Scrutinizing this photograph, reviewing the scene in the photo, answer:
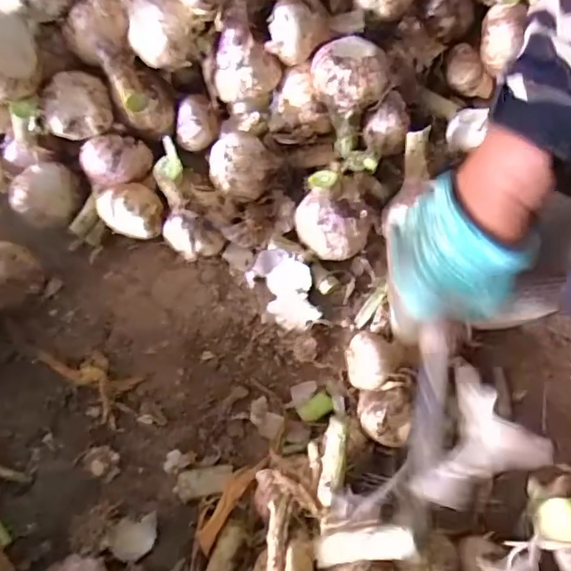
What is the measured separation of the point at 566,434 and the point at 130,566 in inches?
13.46

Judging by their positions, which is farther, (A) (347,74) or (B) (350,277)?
(B) (350,277)

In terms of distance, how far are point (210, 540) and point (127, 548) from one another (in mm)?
65

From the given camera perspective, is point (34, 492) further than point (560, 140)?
Yes

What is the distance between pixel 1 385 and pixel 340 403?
0.275 meters

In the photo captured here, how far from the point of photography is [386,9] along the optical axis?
0.410 metres

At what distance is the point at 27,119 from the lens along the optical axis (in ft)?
1.341

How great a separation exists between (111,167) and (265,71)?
14.6 centimetres

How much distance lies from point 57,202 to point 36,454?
20.3 centimetres

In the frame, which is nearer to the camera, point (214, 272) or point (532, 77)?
point (532, 77)

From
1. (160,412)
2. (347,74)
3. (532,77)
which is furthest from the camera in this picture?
(160,412)

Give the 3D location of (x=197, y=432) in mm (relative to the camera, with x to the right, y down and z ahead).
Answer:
(-69, 116, 427)

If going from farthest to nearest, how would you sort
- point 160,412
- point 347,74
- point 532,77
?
point 160,412 → point 347,74 → point 532,77

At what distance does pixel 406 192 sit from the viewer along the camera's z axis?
41.9cm

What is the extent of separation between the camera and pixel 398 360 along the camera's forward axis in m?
0.391

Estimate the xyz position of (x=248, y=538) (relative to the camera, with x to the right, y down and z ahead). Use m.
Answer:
(-0.026, 0.181, 0.390)

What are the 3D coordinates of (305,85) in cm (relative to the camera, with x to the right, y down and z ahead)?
(1.6, -16.1, 42.6)

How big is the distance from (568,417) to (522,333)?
72 millimetres

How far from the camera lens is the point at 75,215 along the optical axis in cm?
46.2

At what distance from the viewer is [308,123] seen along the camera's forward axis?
439 millimetres

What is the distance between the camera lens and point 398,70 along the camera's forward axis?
0.443m

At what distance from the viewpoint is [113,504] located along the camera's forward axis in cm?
41.1

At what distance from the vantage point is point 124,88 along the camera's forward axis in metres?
0.409
